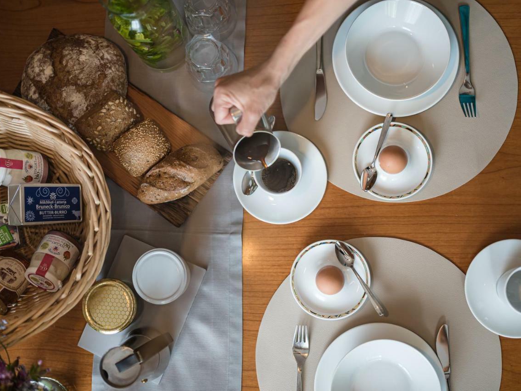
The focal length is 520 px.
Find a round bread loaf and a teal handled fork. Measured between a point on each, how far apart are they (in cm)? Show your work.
Round bread loaf: pixel (73, 74), depth ≈ 93.3 cm
Teal handled fork: pixel (466, 85), depth ≈ 86.2 cm
Difference across the image ≈ 66.8 cm
Depth difference = 93.3 − 86.2 = 7.1 cm
Straight-line distance = √(difference across the image² + depth difference²) = √(66.8² + 7.1²) = 67.2 cm
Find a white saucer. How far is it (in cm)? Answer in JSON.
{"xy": [294, 196], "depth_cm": 90.1}
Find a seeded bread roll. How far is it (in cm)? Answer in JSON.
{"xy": [179, 173], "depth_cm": 90.4}
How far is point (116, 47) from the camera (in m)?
0.98
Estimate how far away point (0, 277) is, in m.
0.86
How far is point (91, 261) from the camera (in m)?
0.82
